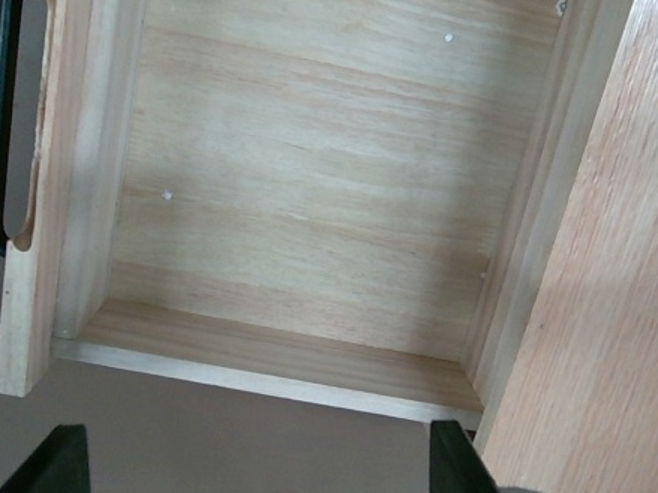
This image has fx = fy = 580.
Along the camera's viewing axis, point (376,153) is 39 cm out.
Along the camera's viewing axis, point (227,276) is 40 cm out.
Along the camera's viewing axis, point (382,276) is 42 cm out.
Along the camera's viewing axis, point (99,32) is 29 cm out.
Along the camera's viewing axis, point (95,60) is 30 cm out.
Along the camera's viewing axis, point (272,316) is 42 cm out.
